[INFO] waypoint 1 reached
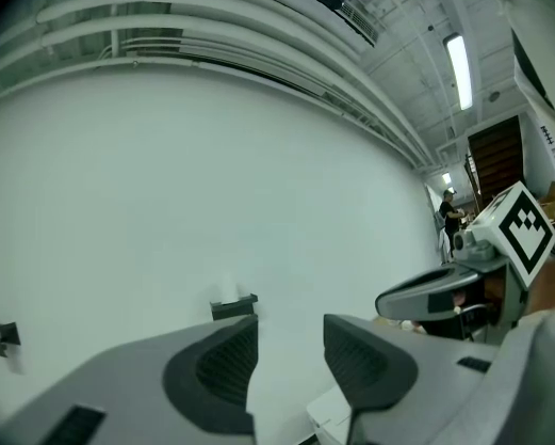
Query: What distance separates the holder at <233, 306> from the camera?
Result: About 1.6 ft from the camera.
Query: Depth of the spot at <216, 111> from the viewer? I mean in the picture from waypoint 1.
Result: Maybe 2.7 ft.
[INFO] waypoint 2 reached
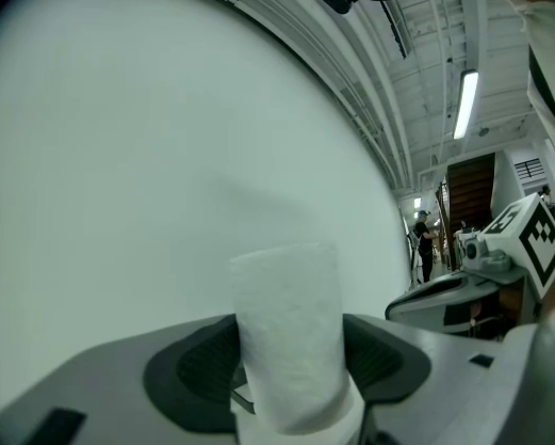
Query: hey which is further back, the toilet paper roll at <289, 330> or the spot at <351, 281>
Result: It's the spot at <351, 281>.
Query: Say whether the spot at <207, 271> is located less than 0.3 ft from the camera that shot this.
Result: no
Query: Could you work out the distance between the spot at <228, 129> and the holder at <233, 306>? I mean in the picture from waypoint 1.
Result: Best guess: 2.8 ft.
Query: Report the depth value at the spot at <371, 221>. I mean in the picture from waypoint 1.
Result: Somewhere near 4.0 ft.
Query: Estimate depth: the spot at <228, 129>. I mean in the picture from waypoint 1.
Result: Around 2.7 ft.
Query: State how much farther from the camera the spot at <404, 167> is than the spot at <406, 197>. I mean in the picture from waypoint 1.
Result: Close to 1.5 ft.
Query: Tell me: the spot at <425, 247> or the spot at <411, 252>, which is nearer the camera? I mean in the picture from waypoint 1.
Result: The spot at <411, 252>, by the look of it.
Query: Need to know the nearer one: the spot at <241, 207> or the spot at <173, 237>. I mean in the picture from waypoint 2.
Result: The spot at <173, 237>, it seems.
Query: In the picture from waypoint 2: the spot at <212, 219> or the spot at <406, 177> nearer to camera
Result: Going with the spot at <212, 219>.
